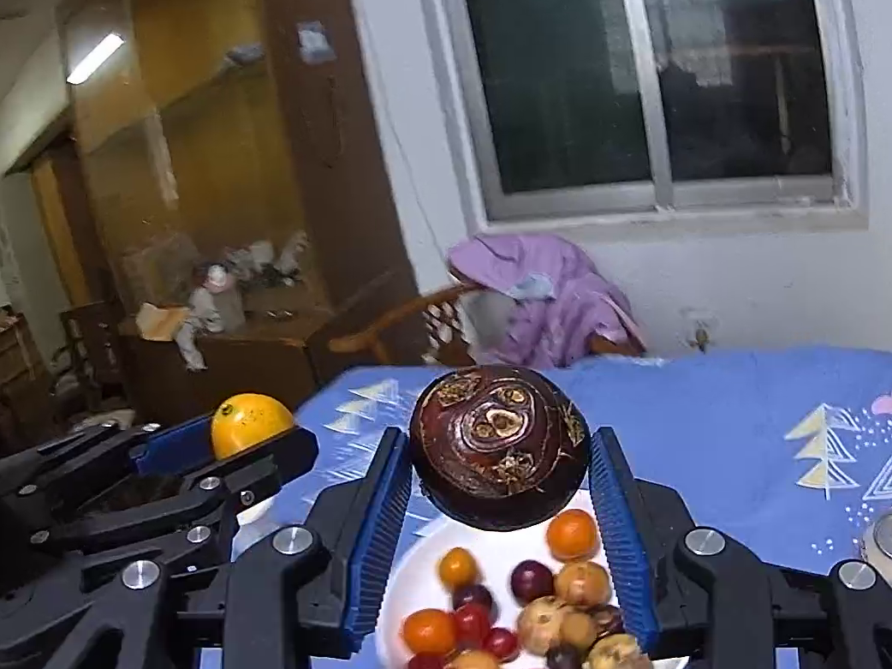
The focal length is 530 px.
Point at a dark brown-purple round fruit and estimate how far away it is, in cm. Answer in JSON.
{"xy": [499, 457], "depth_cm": 10.9}
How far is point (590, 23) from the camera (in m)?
1.345
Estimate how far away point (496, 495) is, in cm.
10.7
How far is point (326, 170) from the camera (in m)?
1.312
